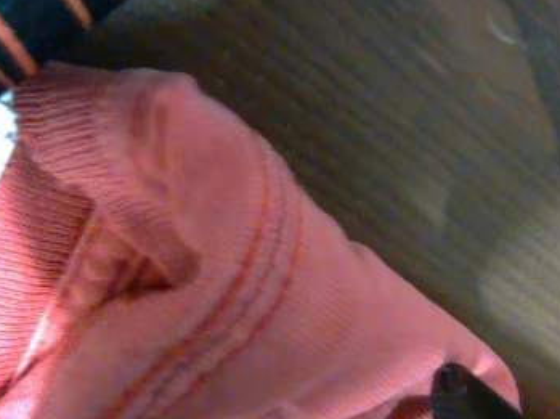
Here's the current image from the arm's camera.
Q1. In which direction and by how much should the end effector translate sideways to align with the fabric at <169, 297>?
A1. Close to 0.02m to the left.

